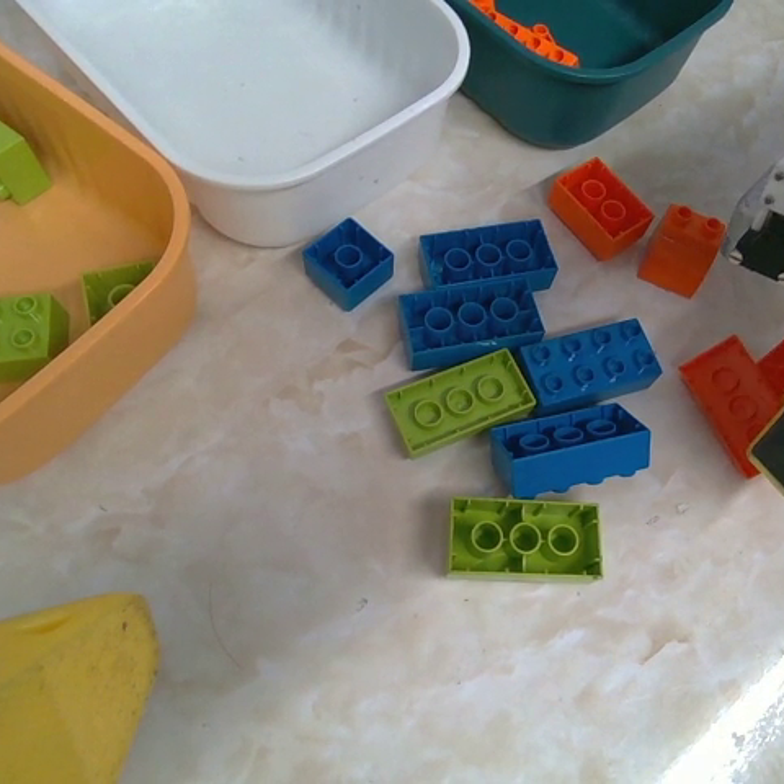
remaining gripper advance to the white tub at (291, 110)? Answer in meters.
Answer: 0.328 meters.
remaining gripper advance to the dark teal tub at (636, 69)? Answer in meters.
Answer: 0.297 meters.
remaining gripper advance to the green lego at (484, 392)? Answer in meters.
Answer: 0.202 meters.
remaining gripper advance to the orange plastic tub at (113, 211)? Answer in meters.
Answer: 0.253 meters.
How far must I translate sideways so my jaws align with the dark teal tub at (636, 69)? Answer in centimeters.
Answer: 8.1 centimeters right.
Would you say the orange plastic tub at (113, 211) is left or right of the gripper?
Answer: Left.
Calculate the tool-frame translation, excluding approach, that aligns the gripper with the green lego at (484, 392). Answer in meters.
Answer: 0.004 meters right and 0.058 meters down.
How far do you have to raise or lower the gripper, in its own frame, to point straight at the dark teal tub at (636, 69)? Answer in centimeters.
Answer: 8.0 centimeters up.
